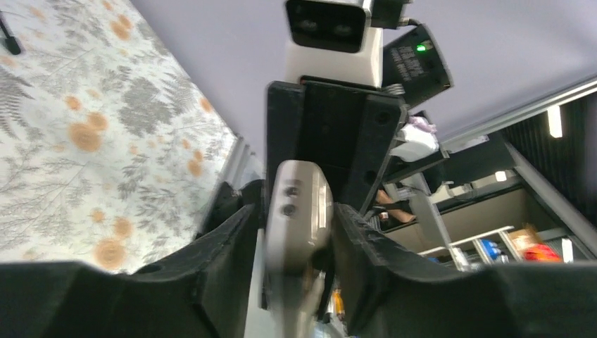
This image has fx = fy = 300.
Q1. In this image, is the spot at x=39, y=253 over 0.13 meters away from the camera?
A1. yep

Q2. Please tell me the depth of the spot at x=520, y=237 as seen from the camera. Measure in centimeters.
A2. around 357.6 centimeters

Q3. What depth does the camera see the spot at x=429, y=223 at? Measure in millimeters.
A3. around 1048 millimeters

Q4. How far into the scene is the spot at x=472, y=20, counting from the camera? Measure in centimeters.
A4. around 67.2 centimeters

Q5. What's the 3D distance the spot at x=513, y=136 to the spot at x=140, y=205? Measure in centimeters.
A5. around 484.0 centimeters

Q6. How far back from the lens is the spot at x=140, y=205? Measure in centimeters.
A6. around 47.1 centimeters

